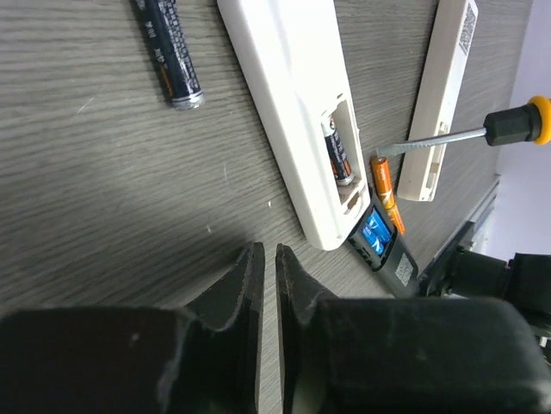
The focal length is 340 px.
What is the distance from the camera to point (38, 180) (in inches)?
3.33

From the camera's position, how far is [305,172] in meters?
0.142

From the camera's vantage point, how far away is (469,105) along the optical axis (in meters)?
0.374

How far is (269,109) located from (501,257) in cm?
75.9

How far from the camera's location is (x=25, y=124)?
0.263 feet

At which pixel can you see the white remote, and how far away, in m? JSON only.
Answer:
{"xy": [293, 113], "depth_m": 0.125}

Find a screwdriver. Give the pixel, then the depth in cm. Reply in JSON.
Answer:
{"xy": [482, 129], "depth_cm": 13.9}

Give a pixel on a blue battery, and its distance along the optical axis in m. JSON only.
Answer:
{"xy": [376, 231], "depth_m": 0.230}

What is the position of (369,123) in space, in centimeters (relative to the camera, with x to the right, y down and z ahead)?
(5.8, -5.3, 20.8)

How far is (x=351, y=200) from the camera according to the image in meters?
0.171

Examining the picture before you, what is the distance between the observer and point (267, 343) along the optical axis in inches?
7.07

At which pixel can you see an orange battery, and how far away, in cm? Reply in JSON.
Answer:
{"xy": [385, 192], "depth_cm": 23.2}

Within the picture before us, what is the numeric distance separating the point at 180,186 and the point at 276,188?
52mm

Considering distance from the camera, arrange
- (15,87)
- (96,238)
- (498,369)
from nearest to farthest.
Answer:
(498,369)
(15,87)
(96,238)

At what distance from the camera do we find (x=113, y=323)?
3.3cm

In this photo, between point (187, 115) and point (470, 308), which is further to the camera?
point (187, 115)

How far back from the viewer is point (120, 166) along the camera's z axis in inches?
3.92

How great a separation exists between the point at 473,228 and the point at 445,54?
36.6cm

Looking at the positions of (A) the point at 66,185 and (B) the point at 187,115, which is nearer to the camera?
(A) the point at 66,185

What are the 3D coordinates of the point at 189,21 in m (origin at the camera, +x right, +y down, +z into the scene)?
(-0.027, -0.059, 0.105)

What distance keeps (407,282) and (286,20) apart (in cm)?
25.2
